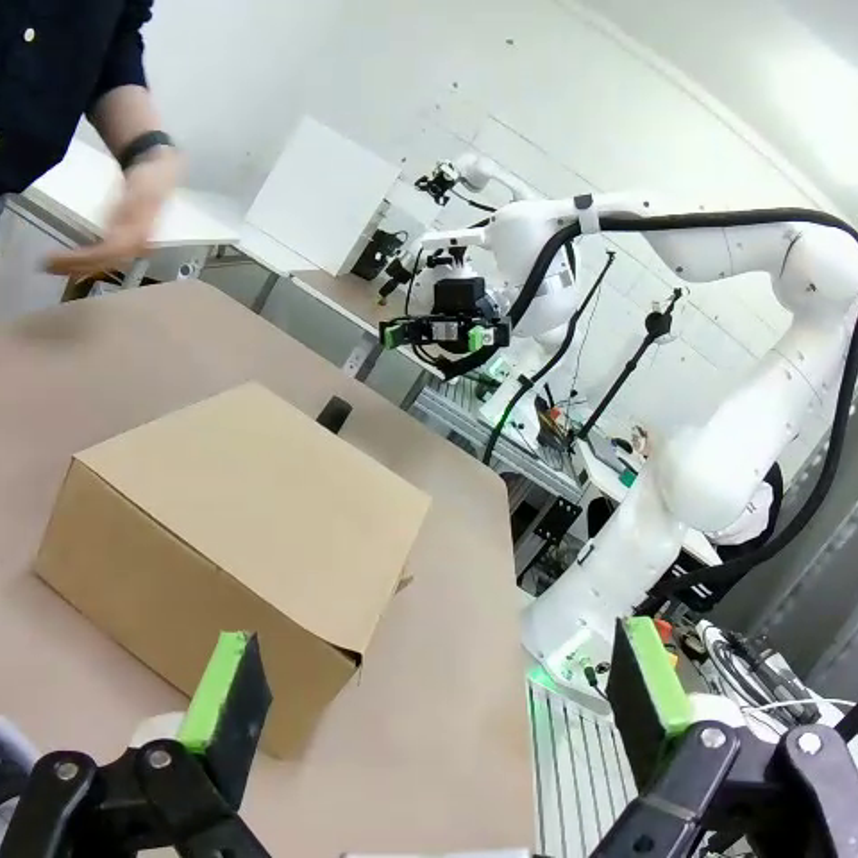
What's the cardboard box at (229, 517)'s width? -> around 17.9 cm
